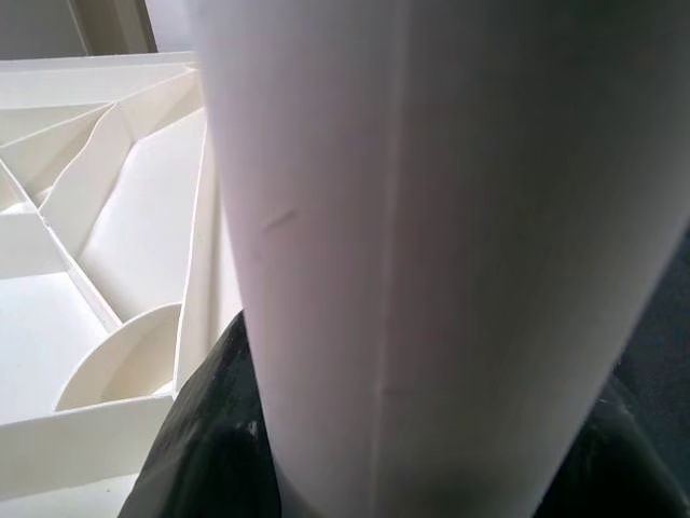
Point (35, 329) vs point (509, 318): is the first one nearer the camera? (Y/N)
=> N
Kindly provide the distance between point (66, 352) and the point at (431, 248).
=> 17 cm
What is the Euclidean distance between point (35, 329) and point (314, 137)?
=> 18 cm
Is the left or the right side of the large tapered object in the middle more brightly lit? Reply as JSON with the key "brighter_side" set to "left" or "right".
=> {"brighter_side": "left"}
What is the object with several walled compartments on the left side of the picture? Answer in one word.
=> Tray
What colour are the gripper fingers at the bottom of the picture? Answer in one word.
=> Black
